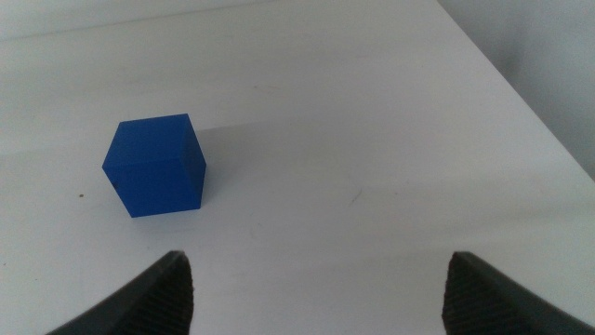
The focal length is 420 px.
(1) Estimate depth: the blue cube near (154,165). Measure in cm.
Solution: 27.6 centimeters
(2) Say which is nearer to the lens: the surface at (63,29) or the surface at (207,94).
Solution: the surface at (207,94)
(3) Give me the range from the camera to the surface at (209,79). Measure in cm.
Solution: 44.7 centimeters
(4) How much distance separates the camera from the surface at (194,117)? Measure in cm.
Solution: 39.7 centimeters
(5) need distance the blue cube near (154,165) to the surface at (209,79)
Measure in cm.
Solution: 19.5 centimeters
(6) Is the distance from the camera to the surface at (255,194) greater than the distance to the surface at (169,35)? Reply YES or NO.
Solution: NO
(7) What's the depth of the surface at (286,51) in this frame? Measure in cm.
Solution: 47.9 centimeters
